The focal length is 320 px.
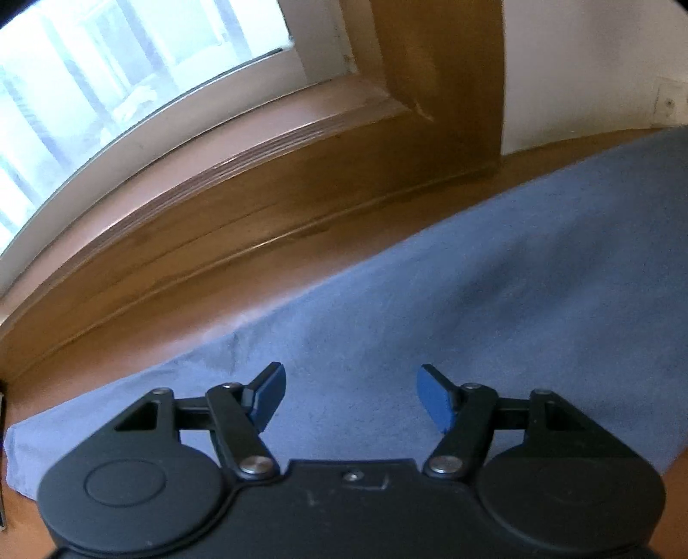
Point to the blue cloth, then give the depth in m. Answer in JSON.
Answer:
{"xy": [452, 301], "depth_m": 0.176}

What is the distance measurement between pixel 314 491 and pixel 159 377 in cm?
19.9

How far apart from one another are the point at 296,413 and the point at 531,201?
21.4 centimetres

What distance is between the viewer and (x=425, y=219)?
225 mm

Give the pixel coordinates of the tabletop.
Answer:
(267, 275)

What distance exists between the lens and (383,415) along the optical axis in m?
0.153

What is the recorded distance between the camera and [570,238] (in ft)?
0.579

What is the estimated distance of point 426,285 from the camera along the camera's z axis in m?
0.185

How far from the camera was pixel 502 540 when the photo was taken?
1.45 inches

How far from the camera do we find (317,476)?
5.7cm

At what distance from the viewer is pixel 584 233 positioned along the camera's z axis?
0.175m

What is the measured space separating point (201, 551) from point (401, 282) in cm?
17.3

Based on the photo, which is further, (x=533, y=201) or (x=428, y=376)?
(x=533, y=201)

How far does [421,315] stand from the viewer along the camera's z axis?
0.177m

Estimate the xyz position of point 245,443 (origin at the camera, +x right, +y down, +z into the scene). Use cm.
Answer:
(-2.5, 3.5, 6.7)

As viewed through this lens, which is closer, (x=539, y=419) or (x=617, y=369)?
(x=539, y=419)

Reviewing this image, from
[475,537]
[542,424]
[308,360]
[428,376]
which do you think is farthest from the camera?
[308,360]

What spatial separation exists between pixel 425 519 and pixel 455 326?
135 millimetres

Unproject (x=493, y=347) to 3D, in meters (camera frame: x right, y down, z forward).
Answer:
(0.076, 0.028, 0.157)
